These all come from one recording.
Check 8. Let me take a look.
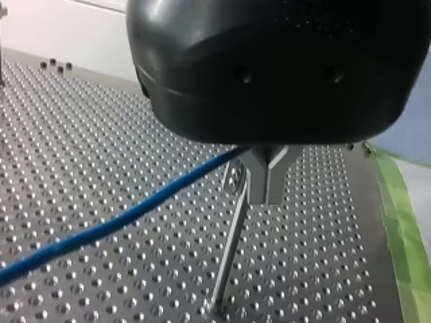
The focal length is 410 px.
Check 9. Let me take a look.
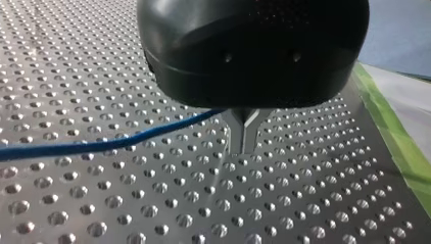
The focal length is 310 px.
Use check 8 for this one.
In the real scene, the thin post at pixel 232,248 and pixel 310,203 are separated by 21.9 cm, point to point.
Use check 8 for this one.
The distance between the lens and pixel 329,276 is 36.6 cm.
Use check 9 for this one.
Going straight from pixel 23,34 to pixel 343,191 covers 35.4 cm.
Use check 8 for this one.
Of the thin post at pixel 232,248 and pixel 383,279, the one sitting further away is pixel 383,279.
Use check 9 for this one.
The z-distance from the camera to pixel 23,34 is 34.0 cm.
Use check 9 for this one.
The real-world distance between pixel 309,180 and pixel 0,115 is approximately 22.2 cm.
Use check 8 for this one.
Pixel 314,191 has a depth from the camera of 50.6 cm.
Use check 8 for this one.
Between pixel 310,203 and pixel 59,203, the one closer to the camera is pixel 59,203.
